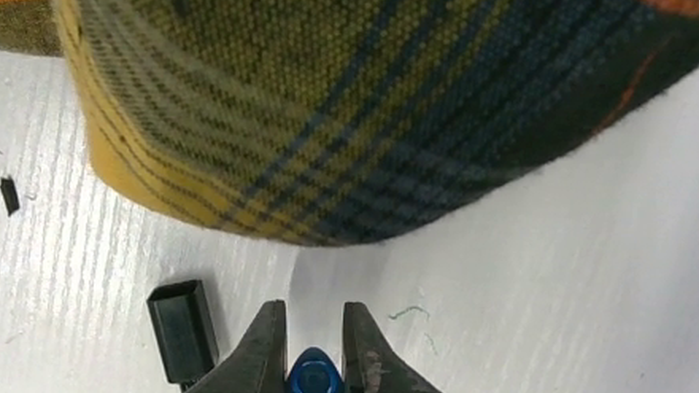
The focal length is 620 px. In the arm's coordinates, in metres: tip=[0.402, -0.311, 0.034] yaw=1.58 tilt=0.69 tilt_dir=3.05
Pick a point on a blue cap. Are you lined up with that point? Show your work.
Blue cap: pixel (313, 384)
Going straight down, the gripper lands at: (311, 295)
Gap right in the image: about -0.001 m
Gap up in the image: about -0.009 m
Image right, in the arm's axes = (cos(yaw), sin(yaw)) = (cos(1.58), sin(1.58)) = (-0.009, 1.000)
Image up, in the arm's axes = (-sin(yaw), cos(yaw)) = (-1.000, -0.009)
Move = gap right * image right + gap up * image up = -0.001 * (-0.009, 1.000) + (-0.009) * (-1.000, -0.009) = (0.009, -0.001) m
Target = tip + move = (0.402, -0.311) + (0.009, -0.001) = (0.411, -0.312) m
Length of the move = sqrt(0.009^2 + (-0.001)^2) = 0.009 m
Lined up (within 0.02 m)? 0.009 < 0.02, so yes
